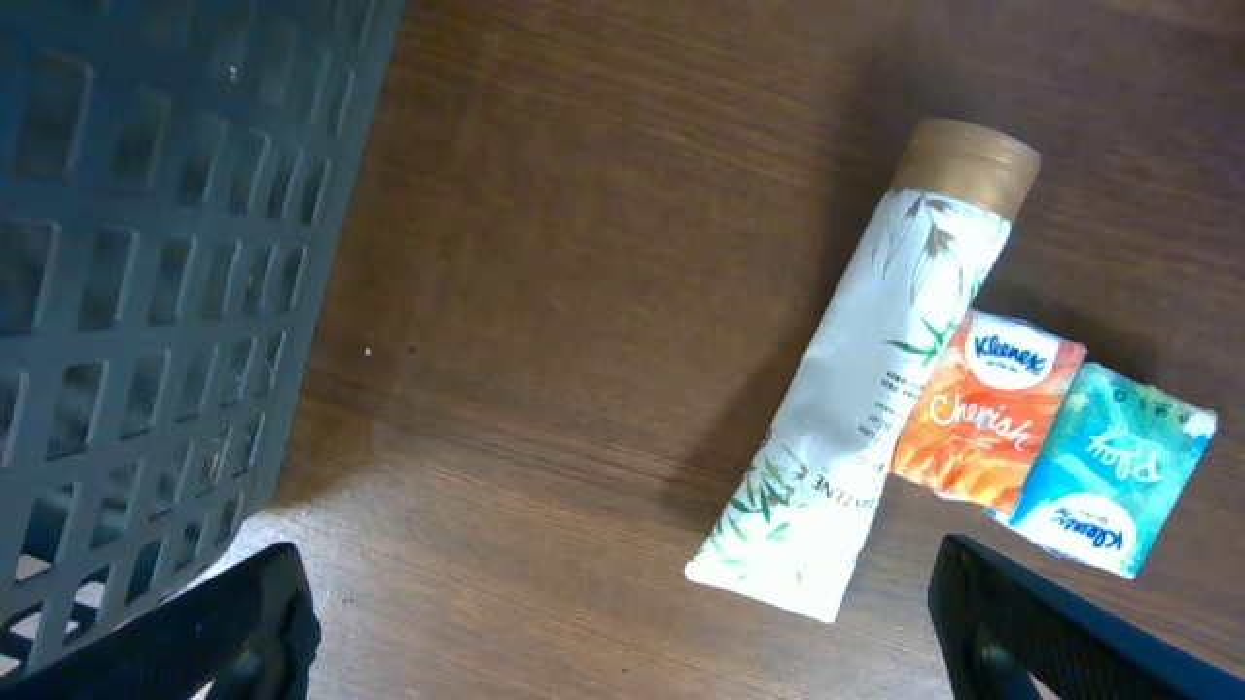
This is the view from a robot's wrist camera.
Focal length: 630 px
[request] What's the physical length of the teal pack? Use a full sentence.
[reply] The longest visible dimension of the teal pack is 76 mm.
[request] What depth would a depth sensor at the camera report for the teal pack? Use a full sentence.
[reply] The z-distance from the camera to the teal pack is 245 mm.
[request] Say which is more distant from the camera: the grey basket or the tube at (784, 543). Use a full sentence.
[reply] Of the grey basket and the tube at (784, 543), the one with the larger depth is the tube.
